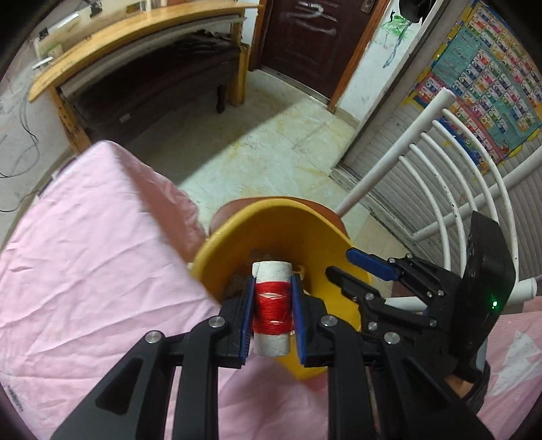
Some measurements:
**Question:** What depth does the camera see the yellow trash bin at <268, 217> at in millimeters? Digits only.
**Answer:** 291

**Question:** Is it the surface at <241, 145> or the surface at <196, 379> that's farther from the camera?
**Answer:** surface at <241, 145>

**Question:** What is the depth value of the surface at <314, 315> in millimeters? Digits only.
**Answer:** 85

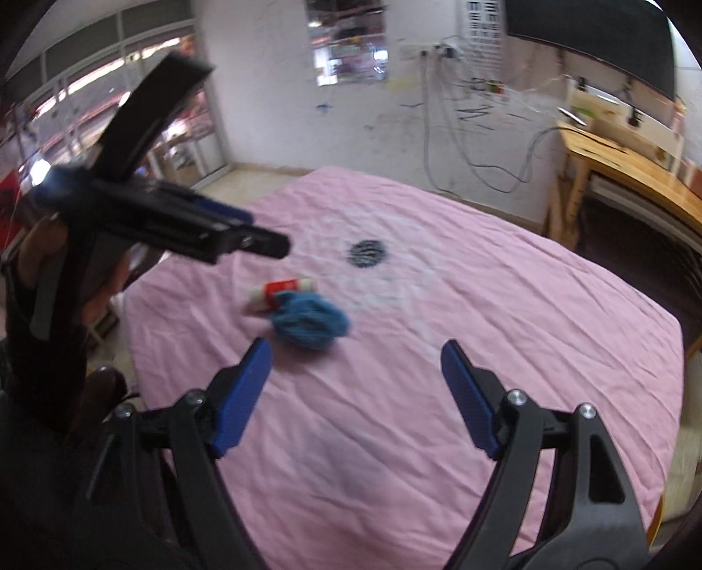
**Question:** What depth does the camera see the surface at <262, 108> at in millimeters? Digits only.
**Answer:** 2053

**Question:** Is it the surface at <436, 62> or the surface at <361, 339> that's farther from the camera?
**Answer:** surface at <436, 62>

**Question:** What is the depth value of the surface at <278, 202> in millimeters? Digits only.
**Answer:** 364

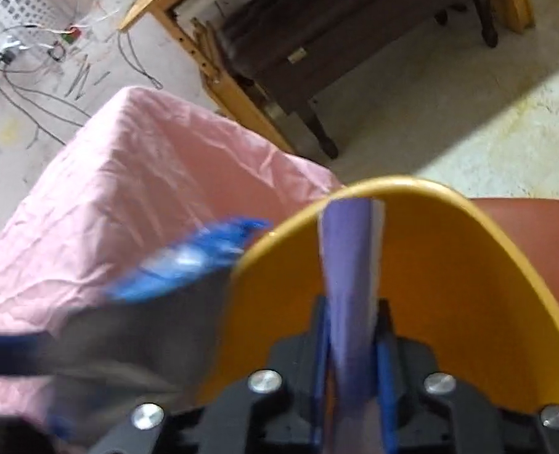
**Question:** What depth does the camera see the surface at <176, 433> at in millimeters? Digits only.
**Answer:** 72

**Question:** Is it the surface at <553, 24> or the surface at <532, 273> that's farther from the camera?
**Answer:** surface at <553, 24>

**Question:** What is the depth value of the surface at <554, 34> in millimeters? Digits only.
**Answer:** 901

